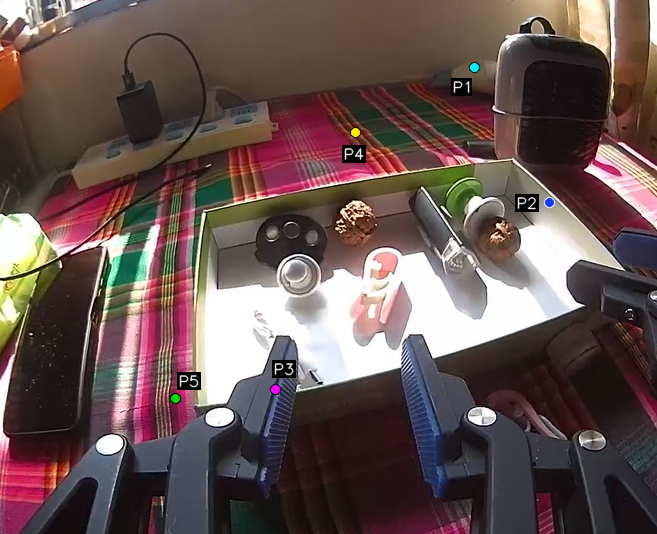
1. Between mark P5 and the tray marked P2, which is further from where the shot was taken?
tray marked P2
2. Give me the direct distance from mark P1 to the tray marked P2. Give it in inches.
13.1
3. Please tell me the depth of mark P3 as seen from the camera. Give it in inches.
3.7
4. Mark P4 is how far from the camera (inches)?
15.9
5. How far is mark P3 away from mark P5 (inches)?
4.8
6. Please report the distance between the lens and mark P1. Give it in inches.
17.9
